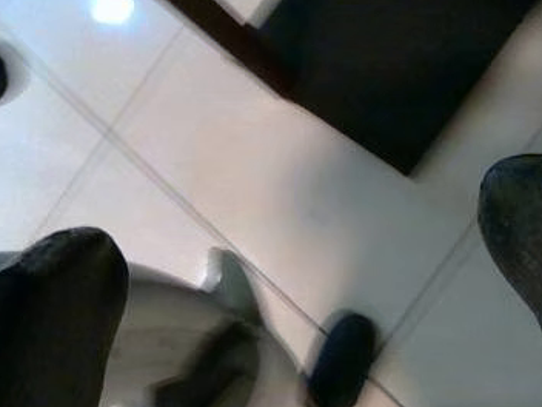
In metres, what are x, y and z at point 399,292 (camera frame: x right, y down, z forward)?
(0.139, 0.095, 0.694)

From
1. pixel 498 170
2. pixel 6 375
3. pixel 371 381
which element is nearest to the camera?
pixel 6 375

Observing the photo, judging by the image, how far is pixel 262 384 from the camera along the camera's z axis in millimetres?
411

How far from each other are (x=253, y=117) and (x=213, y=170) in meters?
0.089

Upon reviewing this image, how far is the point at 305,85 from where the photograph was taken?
80.7 cm

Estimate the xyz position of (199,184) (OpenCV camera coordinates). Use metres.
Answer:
(-0.097, -0.027, 0.832)

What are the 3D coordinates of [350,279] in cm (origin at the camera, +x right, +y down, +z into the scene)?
(8.9, 8.5, 71.7)

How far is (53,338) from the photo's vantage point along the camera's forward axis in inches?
3.11

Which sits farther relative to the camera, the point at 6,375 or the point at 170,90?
the point at 170,90

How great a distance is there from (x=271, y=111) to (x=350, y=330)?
1.008ft

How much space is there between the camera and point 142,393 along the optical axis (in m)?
0.355

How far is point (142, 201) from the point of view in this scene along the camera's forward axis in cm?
85.6

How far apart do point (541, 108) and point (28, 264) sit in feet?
2.361

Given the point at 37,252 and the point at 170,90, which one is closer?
the point at 37,252

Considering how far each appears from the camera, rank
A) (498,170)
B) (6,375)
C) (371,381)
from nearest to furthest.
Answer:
(6,375)
(498,170)
(371,381)

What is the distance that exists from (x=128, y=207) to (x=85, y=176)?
10.6cm

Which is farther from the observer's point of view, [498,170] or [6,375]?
[498,170]

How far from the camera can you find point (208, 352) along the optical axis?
0.370 metres

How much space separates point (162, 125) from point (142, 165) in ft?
0.214

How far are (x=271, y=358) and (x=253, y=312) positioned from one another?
0.123 ft

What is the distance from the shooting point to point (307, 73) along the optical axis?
2.667ft

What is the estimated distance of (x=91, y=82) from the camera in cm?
97.2

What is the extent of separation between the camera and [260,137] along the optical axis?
2.694ft
